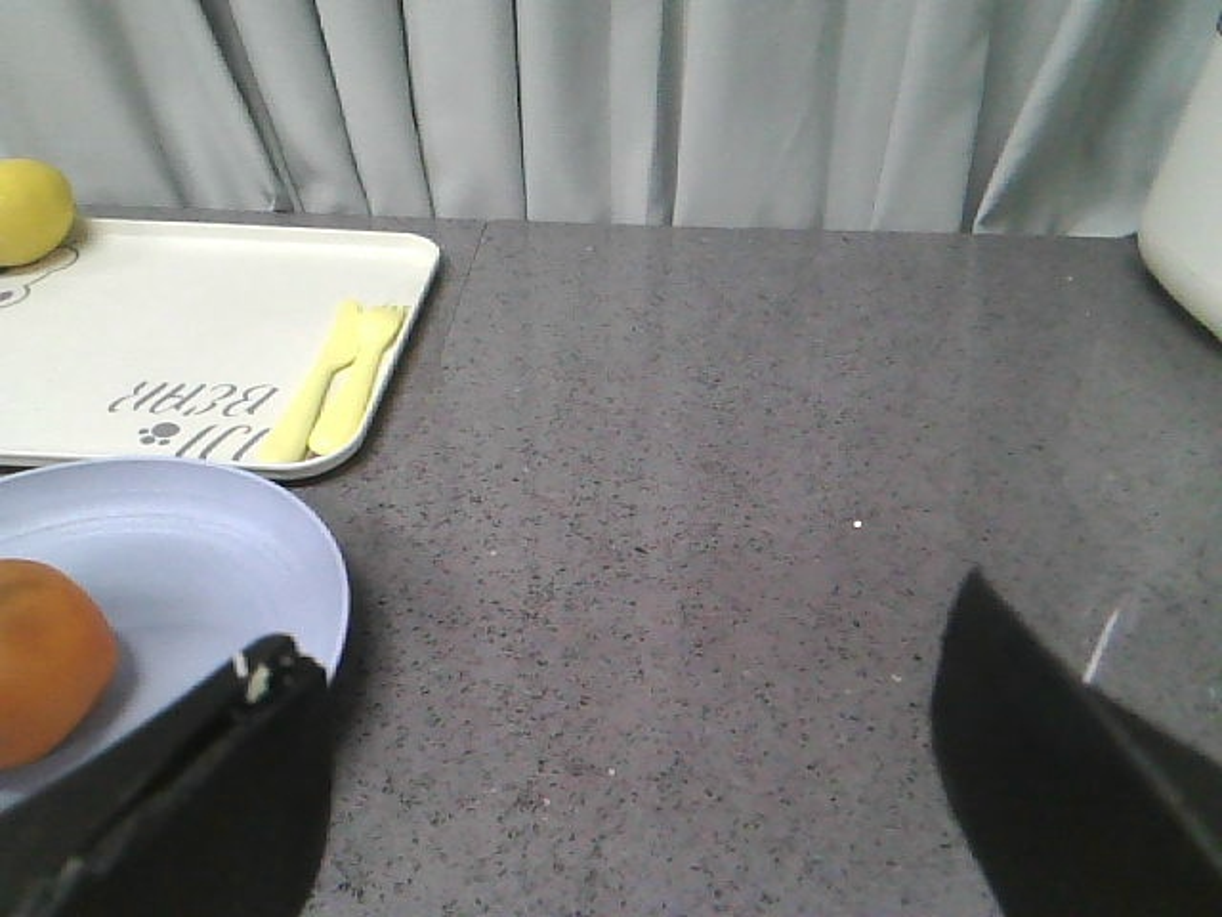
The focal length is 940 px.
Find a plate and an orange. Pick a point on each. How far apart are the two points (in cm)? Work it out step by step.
Plate: at (201, 558), depth ≈ 41.7 cm
Orange: at (58, 639), depth ≈ 32.8 cm
Offset across the image ≈ 2.0 cm
Depth offset = 41.7 − 32.8 = 8.9 cm
Total distance = √(offset across the image² + depth offset²) = √(2.0² + 8.9²) = 9.1 cm
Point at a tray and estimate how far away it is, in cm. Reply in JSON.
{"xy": [159, 339], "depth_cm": 56.9}
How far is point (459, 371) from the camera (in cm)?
55.2
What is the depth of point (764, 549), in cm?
43.7
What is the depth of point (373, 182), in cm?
71.1
